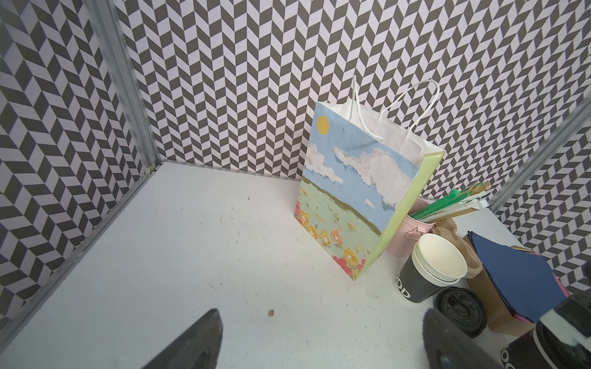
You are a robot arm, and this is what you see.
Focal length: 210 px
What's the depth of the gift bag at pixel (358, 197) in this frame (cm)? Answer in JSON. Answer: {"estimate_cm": 36.0}
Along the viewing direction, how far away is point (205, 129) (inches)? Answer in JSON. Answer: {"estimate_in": 22.0}
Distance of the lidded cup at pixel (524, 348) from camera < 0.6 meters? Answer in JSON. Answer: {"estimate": true}
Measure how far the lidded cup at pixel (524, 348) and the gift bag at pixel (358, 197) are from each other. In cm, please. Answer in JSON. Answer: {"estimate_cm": 36.9}
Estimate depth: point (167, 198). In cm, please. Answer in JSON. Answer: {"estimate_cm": 48.3}
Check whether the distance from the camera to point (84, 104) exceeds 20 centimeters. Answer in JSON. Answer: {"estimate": true}
